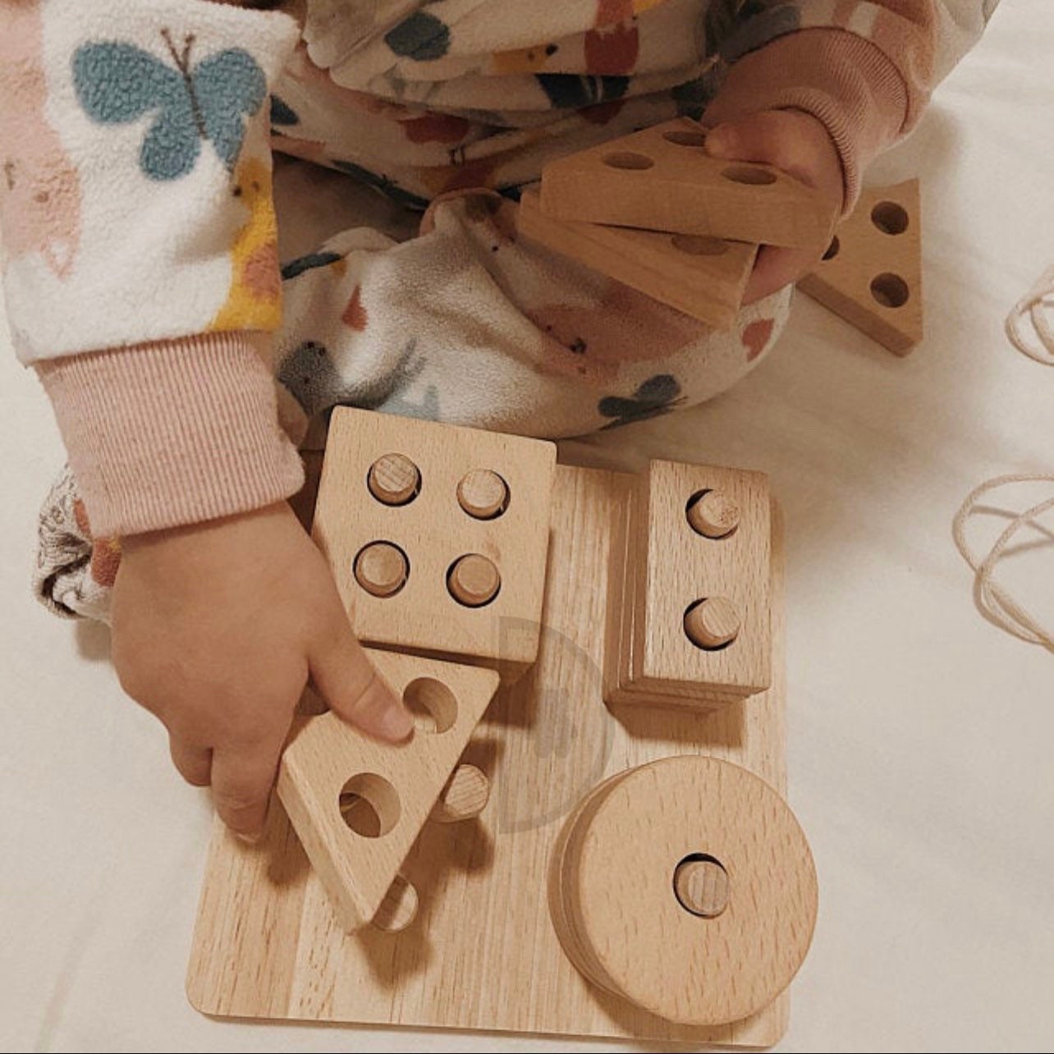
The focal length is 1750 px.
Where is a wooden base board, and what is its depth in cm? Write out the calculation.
Location: (494, 850)
Endpoints: (271, 1018), (781, 559)
Size in pixels = √((781 − 271)² + (1018 − 559)²) = 686 px
Physical size ≈ 19.0 cm
Depth = focal length × physical size ÷ size in pixels = 1750 × 19.0 ÷ 686 = 48.5 cm
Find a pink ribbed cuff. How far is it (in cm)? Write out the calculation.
Location: (171, 433)
Endpoints: (56, 415), (294, 449)
Size in pixels = √((294 − 56)² + (449 − 415)²) = 240 px
Physical size ≈ 5.9 cm
Depth = focal length × physical size ÷ size in pixels = 1750 × 5.9 ÷ 240 = 43.0 cm
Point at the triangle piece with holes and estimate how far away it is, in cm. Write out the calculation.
Location: (378, 780)
Endpoints: (319, 879), (448, 664)
Size in pixels = √((448 − 319)² + (879 − 664)²) = 251 px
Physical size ≈ 6.3 cm
Depth = focal length × physical size ÷ size in pixels = 1750 × 6.3 ÷ 251 = 43.9 cm
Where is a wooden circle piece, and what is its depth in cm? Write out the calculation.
Location: (652, 909)
Endpoints: (634, 769), (744, 1016)
Size in pixels = √((744 − 634)² + (1016 − 769)²) = 270 px
Physical size ≈ 6.9 cm
Depth = focal length × physical size ÷ size in pixels = 1750 × 6.9 ÷ 270 = 44.7 cm
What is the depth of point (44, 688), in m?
0.522
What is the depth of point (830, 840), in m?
0.532
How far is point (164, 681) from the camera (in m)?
0.444
